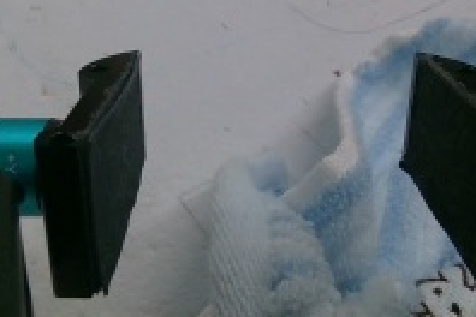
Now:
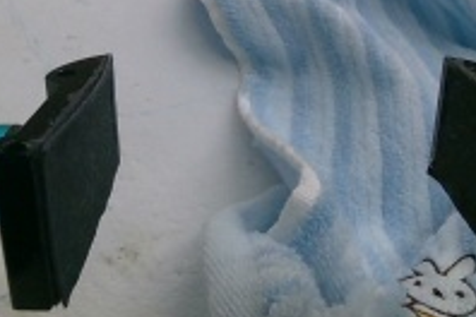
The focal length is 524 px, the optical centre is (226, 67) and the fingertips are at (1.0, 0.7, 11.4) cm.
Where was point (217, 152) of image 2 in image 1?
[193, 120]
